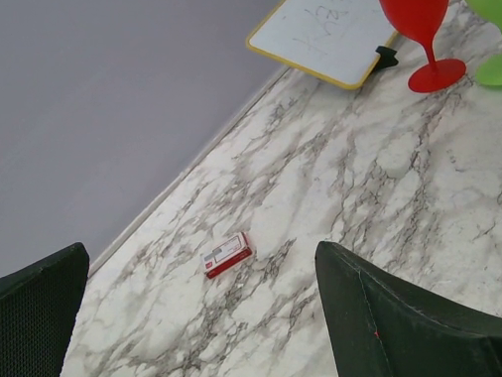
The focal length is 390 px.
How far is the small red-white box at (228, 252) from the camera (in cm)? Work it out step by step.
Actual span ≈ 7.1 cm
Edges: (204, 268), (248, 241)
Span in the image = √((248 - 204)² + (268 - 241)²) = 52 px
Depth = focal length × actual span / span in the image = 390 × 7.1 / 52 = 53.2 cm
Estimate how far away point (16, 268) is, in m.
0.673
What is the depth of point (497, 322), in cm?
7.4
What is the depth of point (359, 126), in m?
0.571
